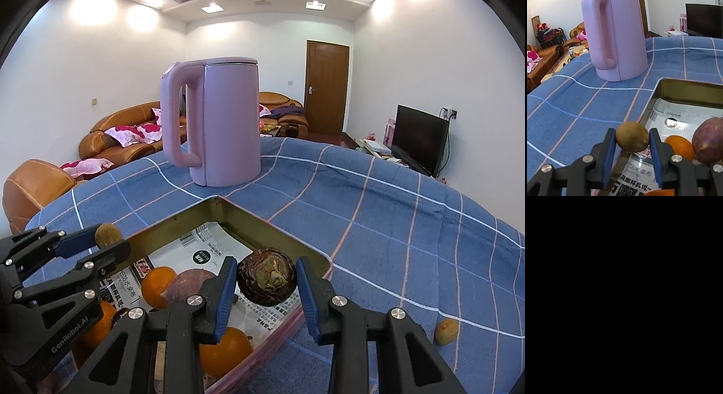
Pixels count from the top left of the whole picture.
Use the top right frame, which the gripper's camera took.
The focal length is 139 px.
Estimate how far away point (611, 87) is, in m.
0.298
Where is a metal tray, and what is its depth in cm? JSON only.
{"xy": [692, 87], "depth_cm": 20.0}
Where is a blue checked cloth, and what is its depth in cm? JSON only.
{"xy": [545, 119], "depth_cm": 21.6}
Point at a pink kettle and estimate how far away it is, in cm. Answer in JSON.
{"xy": [613, 33], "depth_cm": 25.2}
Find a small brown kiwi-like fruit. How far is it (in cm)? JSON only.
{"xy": [632, 139], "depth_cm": 10.5}
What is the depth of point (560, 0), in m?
2.881
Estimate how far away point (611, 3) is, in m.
0.218
